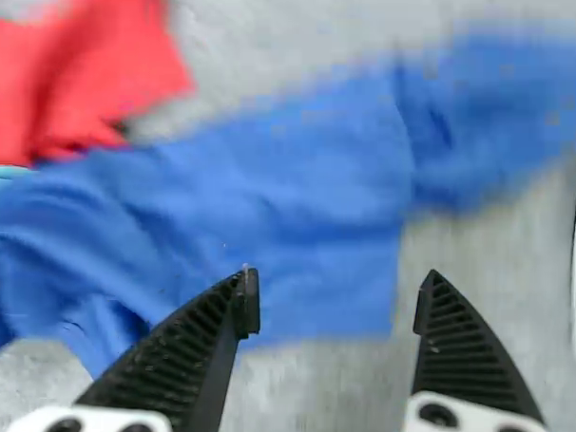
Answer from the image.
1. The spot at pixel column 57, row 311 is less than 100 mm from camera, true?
no
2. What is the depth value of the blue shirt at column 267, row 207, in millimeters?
The z-distance from the camera to the blue shirt at column 267, row 207 is 256 mm.
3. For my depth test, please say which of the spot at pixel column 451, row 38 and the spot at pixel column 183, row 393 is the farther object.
Of the spot at pixel column 451, row 38 and the spot at pixel column 183, row 393, the more remote from the camera is the spot at pixel column 451, row 38.
